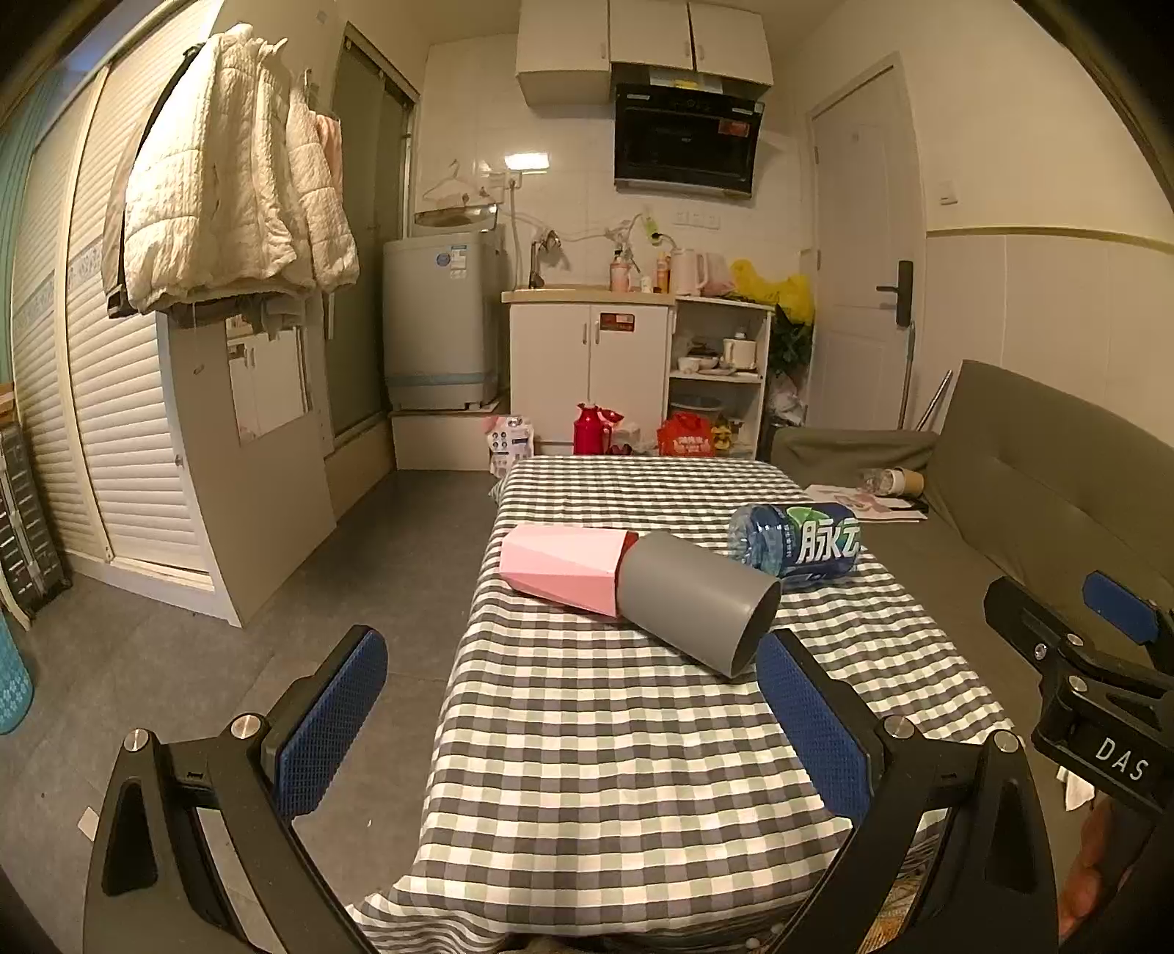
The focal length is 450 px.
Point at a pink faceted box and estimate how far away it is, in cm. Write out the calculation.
Position in the image: (560, 565)
Edges: (553, 601), (572, 525)
Apparent size = √((572 − 553)² + (601 − 525)²) = 78 px
Physical size ≈ 5.7 cm
Depth = focal length × physical size ÷ apparent size = 450 × 5.7 ÷ 78 = 32.9 cm
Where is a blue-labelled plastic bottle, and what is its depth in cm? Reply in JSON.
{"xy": [799, 547], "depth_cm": 32.9}
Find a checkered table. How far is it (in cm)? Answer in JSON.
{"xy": [624, 770], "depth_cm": 20.8}
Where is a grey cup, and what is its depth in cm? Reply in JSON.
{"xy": [698, 599], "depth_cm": 26.1}
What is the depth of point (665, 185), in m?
1.884
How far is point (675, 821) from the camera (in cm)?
17.6
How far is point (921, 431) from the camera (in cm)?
112.4
